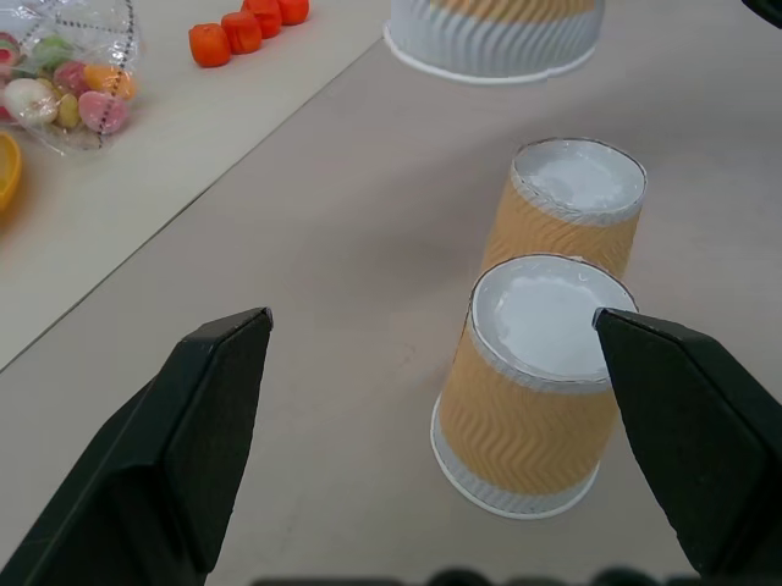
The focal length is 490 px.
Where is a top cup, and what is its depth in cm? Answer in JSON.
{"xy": [471, 42], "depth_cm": 14.9}
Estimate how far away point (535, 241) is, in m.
0.18
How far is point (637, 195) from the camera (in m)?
0.17
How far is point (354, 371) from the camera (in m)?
0.23
